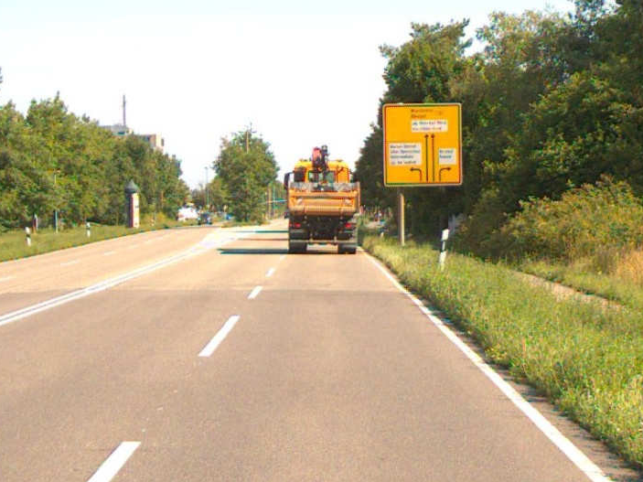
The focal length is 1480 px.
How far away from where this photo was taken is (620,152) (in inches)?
1768

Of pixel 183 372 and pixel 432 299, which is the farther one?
pixel 432 299

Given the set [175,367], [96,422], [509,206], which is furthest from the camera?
[509,206]

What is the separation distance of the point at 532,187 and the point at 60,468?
42.7 meters

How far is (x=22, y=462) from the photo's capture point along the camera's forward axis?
30.0 ft

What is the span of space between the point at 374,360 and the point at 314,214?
119ft

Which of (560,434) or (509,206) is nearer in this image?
(560,434)

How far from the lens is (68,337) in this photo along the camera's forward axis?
1840 centimetres

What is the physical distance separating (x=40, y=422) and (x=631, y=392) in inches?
169

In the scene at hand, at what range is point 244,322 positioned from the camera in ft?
68.6

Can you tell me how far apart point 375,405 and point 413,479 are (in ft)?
11.2

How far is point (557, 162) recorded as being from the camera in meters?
49.2

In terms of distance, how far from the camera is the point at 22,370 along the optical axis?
14446mm

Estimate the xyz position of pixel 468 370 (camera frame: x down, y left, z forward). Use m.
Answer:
(1.23, -1.47, 14.71)

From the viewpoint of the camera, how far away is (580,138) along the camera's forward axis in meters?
49.5

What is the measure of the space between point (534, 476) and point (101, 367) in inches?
278

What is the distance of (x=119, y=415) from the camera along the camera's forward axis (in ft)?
37.1

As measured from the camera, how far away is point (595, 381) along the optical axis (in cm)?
1165

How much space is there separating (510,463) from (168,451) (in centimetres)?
221

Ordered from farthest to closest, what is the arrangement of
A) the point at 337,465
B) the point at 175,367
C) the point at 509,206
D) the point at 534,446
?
the point at 509,206 → the point at 175,367 → the point at 534,446 → the point at 337,465

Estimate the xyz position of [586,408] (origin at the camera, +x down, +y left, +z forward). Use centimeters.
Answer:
(122, -202, 1120)

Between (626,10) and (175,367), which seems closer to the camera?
(175,367)

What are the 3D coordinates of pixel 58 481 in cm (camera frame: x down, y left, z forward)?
(131, 150, 851)
